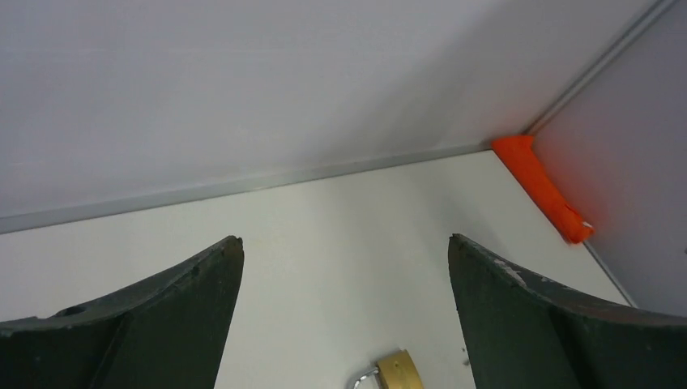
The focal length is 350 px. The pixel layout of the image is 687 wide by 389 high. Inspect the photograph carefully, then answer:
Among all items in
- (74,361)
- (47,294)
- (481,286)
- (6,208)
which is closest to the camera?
(74,361)

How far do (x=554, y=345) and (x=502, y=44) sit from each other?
23.94 inches

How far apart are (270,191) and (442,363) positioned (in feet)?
1.233

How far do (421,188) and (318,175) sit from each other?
8.22 inches

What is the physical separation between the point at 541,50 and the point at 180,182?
66.0 centimetres

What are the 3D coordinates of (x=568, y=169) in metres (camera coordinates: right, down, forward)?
(0.531, -0.062, 0.841)

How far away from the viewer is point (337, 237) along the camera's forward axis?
0.574 metres

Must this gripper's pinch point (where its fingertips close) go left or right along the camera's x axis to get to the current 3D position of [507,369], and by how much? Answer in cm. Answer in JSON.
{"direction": "right", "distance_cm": 4.4}

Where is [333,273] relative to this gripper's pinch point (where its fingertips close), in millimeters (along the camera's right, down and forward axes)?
(-22, 101, 388)

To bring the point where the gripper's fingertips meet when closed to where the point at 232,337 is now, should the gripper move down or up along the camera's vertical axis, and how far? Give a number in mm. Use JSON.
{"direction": "down", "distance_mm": 163}

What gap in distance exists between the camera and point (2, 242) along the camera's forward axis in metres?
0.425

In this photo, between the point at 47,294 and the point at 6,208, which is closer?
the point at 47,294

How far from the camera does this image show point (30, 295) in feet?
1.323

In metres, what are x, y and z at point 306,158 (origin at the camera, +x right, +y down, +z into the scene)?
(-0.074, -0.065, 0.615)

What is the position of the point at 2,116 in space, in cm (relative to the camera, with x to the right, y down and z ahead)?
(-34.2, -7.8, 34.3)

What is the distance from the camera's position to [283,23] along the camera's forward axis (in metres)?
0.383

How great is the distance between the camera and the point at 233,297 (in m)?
0.134

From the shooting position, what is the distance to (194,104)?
42.3 centimetres

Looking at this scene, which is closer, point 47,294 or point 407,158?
point 47,294

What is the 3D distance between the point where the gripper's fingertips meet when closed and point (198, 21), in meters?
0.310

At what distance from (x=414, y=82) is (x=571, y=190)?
544 mm

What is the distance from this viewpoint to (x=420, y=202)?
0.675 metres

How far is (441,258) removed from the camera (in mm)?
619

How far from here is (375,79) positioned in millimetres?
519

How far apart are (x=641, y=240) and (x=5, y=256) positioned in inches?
42.59

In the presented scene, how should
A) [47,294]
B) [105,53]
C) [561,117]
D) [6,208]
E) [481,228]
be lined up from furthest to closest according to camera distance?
[561,117]
[481,228]
[6,208]
[47,294]
[105,53]
